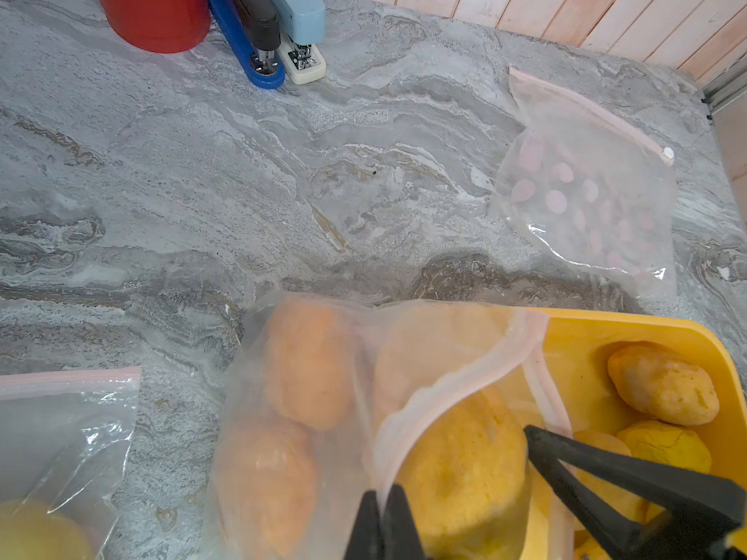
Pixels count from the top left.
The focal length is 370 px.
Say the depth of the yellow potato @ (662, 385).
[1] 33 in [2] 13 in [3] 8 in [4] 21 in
[2] 13 in
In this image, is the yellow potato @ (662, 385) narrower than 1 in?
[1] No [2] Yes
[1] No
